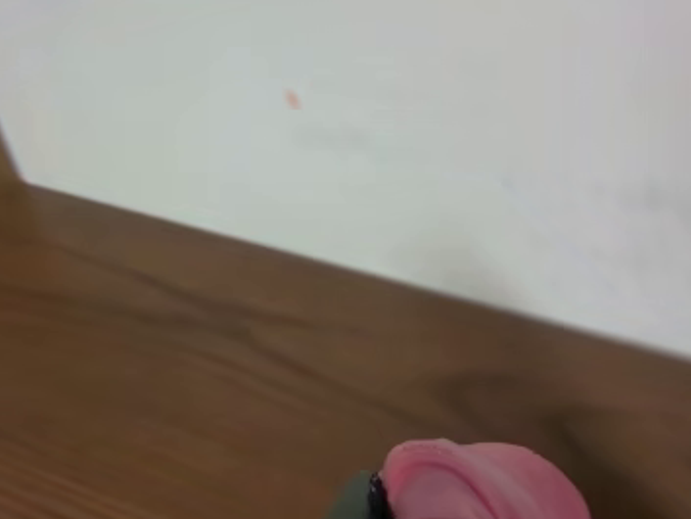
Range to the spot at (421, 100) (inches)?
Somewhere near 18.4 in.
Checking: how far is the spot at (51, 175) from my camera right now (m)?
That's 0.707 m.
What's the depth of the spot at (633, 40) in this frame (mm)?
I'd estimate 381 mm.
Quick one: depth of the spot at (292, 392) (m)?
Somewhere near 0.505 m.
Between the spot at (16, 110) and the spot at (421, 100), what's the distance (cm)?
Roughly 43.4 cm.
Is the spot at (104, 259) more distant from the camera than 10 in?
yes
